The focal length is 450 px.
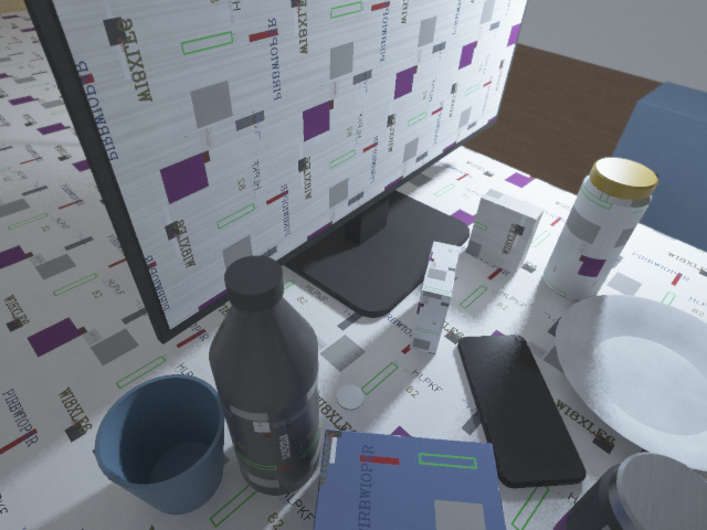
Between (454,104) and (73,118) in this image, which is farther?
(454,104)

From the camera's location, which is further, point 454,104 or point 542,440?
point 454,104

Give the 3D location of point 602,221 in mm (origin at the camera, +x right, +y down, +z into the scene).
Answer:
(245, -43, 440)

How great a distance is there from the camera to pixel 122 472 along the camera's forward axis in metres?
0.304

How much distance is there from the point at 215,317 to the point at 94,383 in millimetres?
124

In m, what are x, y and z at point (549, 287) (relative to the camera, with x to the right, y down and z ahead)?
(0.232, 0.027, 0.530)

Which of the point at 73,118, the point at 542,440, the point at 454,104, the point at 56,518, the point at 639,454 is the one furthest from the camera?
the point at 454,104

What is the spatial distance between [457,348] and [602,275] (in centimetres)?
18.1

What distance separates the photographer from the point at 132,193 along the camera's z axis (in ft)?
0.904

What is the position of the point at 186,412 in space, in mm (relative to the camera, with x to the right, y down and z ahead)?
(-130, 115, 349)

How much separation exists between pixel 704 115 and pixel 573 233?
1.800 m

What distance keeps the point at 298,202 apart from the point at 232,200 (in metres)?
0.078

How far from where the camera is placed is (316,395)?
29.6cm

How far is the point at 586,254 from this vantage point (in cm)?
46.9

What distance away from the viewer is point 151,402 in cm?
33.3

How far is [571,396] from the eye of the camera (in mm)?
420

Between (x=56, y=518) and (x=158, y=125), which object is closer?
(x=158, y=125)

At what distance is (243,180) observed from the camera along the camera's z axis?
342 mm

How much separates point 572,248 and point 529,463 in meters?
0.229

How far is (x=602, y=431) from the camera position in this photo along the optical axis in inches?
15.57

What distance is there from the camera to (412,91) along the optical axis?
469mm

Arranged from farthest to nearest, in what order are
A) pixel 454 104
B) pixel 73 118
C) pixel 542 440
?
pixel 454 104 > pixel 542 440 > pixel 73 118

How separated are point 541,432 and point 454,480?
12.8cm
